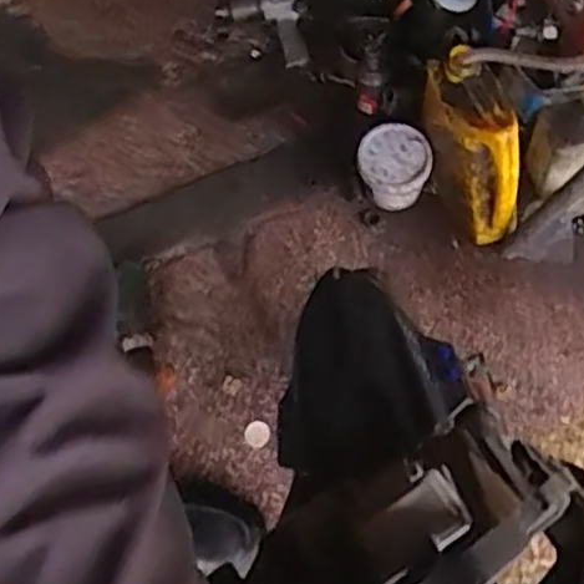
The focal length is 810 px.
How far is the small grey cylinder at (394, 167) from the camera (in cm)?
133.9
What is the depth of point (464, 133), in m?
1.204
